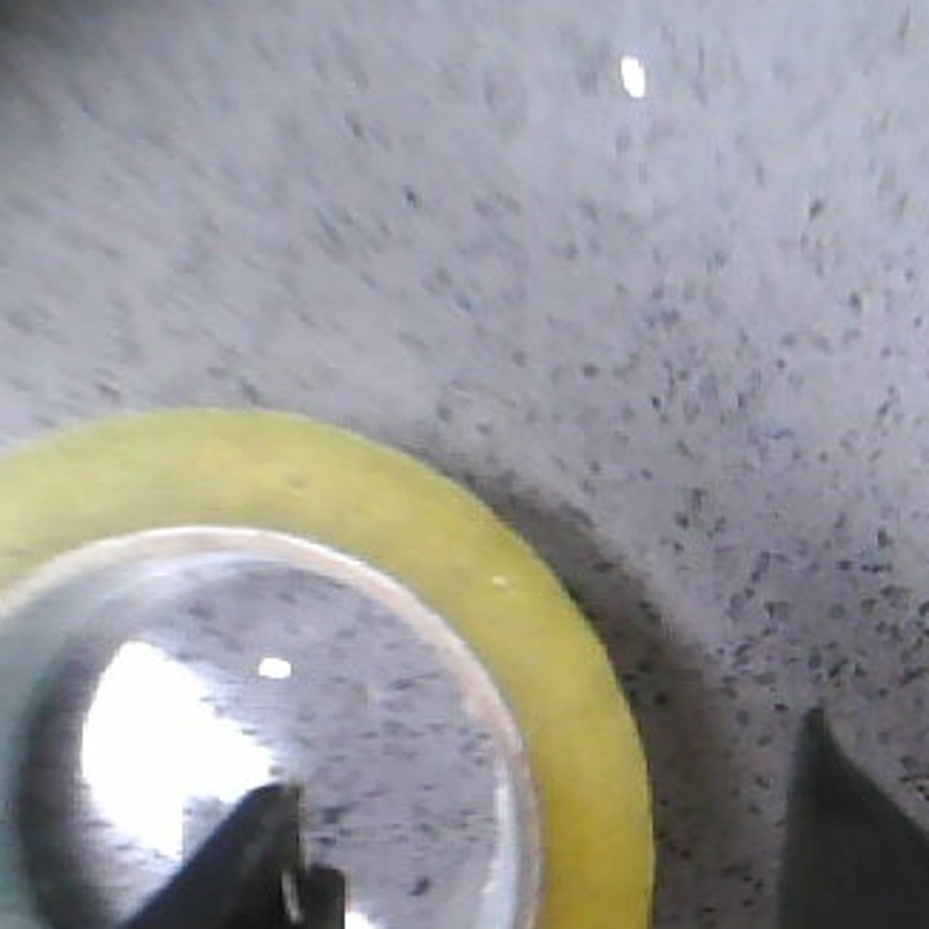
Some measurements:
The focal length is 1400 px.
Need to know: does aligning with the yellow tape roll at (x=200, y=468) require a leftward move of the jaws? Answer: Yep
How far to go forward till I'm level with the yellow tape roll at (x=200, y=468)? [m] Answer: 0.066
